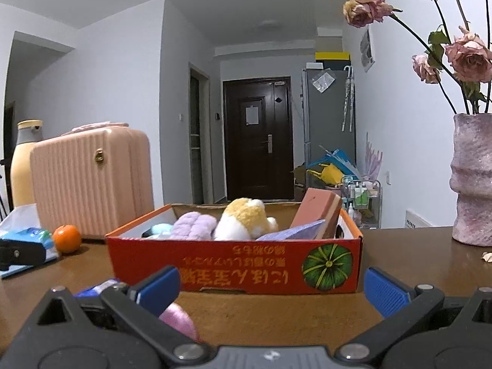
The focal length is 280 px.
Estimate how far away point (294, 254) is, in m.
0.317
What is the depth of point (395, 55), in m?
1.400
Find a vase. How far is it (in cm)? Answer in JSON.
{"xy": [481, 163], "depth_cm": 39.3}
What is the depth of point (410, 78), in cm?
125.2
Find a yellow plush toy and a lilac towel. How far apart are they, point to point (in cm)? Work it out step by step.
Yellow plush toy: pixel (243, 220), depth: about 39.2 cm
Lilac towel: pixel (193, 225), depth: about 38.4 cm
Gap in the image plane: about 7.2 cm
Depth gap = 39.2 - 38.4 = 0.8 cm
Straight-line distance = sqrt(gap in the image plane^2 + depth gap^2) = sqrt(7.2^2 + 0.8^2) = 7.2 cm
